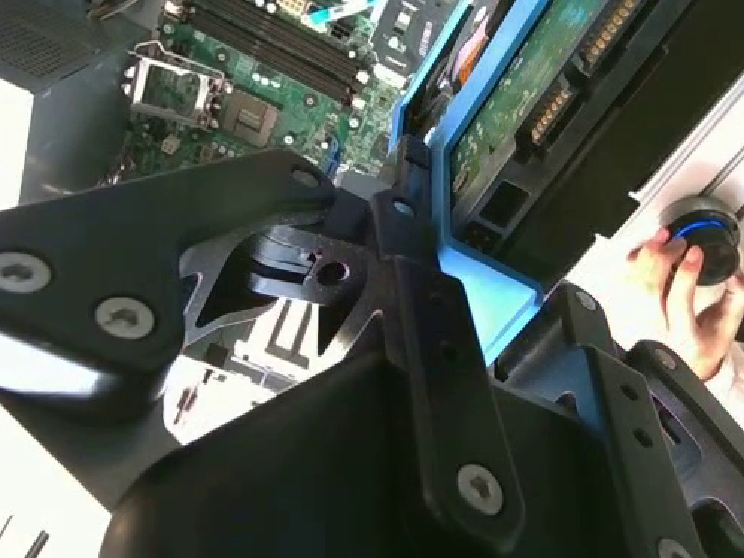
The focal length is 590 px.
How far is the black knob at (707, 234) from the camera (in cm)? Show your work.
Actual size ≈ 7.4 cm
Edges: (685, 198), (731, 273)
Apparent size = √((731 - 685)² + (273 - 198)²) = 88 px
Depth = focal length × actual size / apparent size = 590 × 7.4 / 88 = 49.6 cm
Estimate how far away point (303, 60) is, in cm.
45.3
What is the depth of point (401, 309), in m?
0.087
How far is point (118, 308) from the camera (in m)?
0.068
